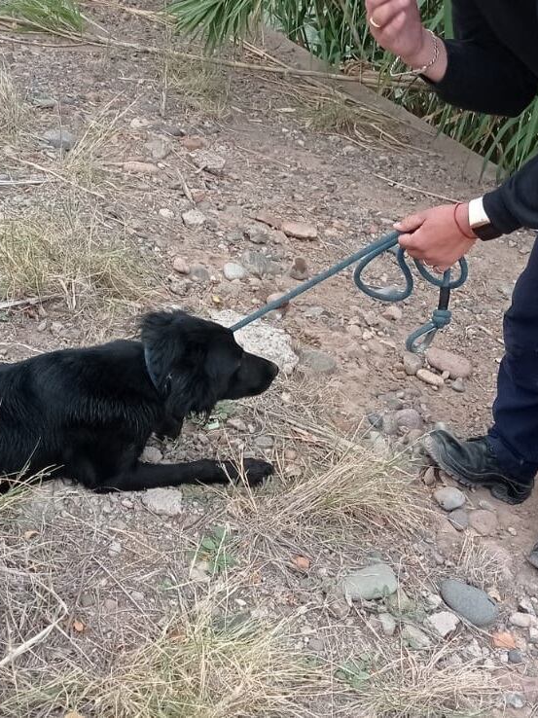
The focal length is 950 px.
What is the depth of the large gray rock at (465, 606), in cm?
247.3
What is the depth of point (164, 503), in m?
2.60
